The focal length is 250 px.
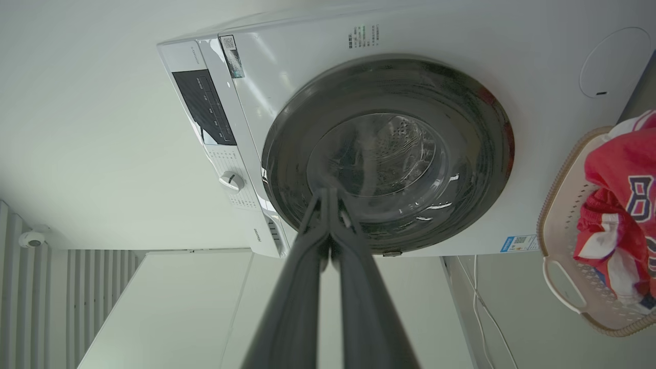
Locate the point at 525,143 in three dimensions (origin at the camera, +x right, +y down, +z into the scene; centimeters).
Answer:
(38.4, -7.4, 47.6)

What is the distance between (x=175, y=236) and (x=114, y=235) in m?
0.456

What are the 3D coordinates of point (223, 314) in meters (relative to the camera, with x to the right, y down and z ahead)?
(-0.576, 0.749, 1.415)

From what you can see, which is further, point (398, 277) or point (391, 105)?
point (398, 277)

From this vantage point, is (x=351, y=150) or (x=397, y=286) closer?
(x=351, y=150)

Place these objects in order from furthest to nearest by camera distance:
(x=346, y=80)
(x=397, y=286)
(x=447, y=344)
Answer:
(x=397, y=286) > (x=447, y=344) > (x=346, y=80)

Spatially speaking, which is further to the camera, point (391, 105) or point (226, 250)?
point (226, 250)

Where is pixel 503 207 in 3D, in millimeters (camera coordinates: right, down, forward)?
(413, 59, 581)

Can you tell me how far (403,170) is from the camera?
58.5cm

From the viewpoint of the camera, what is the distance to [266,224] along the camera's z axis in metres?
0.668

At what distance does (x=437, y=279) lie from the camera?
1391 mm

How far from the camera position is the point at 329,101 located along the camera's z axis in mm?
410

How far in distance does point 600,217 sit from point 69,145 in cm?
195.2

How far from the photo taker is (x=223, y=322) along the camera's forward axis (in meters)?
1.381

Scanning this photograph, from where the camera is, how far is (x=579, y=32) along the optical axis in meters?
0.358

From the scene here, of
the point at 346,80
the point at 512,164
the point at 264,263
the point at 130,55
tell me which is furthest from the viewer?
the point at 264,263

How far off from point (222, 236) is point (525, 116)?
167.4 centimetres

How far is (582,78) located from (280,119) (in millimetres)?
509

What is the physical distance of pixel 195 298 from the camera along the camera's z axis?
1526mm

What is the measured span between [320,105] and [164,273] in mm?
1849

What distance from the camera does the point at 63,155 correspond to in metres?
1.252

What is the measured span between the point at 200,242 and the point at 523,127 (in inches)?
72.37

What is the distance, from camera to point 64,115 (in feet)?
3.646
